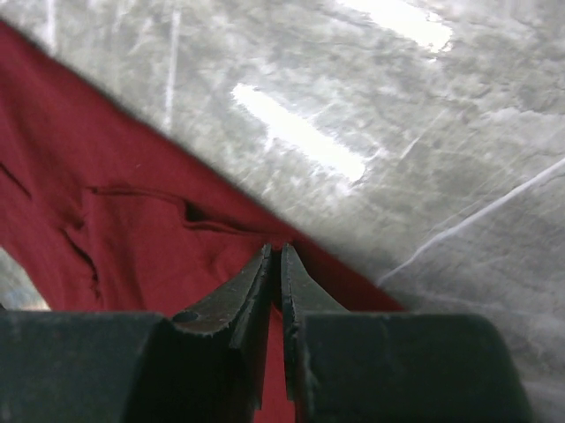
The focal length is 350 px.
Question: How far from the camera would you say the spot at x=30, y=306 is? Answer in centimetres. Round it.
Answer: 43 cm

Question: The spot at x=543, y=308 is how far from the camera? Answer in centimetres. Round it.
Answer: 11 cm

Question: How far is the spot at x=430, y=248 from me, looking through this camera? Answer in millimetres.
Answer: 126 mm

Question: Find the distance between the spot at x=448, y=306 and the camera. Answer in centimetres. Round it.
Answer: 13 cm

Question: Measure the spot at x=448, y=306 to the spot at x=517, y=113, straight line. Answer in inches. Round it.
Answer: 3 in

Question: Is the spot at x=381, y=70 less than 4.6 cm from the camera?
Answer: no

